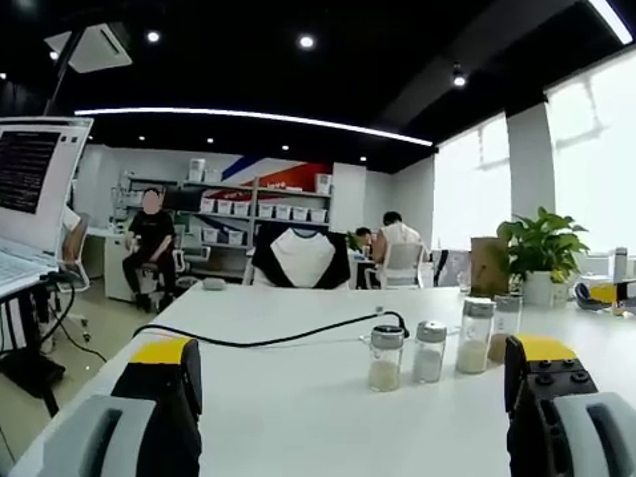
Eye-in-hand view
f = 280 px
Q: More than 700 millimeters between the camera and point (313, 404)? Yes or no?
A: no
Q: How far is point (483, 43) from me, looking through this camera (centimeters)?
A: 175.5 centimeters
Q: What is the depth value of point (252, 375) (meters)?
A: 0.367 meters
